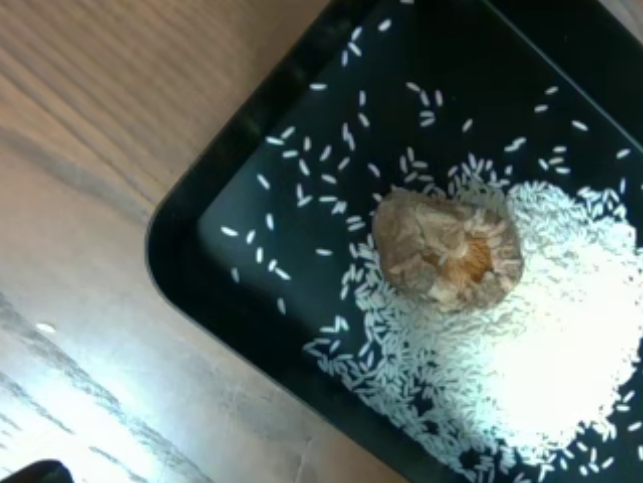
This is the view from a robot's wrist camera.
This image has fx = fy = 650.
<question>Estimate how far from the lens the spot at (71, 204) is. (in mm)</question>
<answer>Close to 260 mm.</answer>
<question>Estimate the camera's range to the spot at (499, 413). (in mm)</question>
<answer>Somewhere near 278 mm.</answer>
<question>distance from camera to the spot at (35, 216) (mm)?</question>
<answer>I'd estimate 259 mm.</answer>
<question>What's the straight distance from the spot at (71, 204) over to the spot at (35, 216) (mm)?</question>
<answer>About 14 mm, straight-line.</answer>
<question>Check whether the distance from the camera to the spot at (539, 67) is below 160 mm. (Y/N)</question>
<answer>N</answer>
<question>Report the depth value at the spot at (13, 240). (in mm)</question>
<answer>Estimated at 258 mm.</answer>
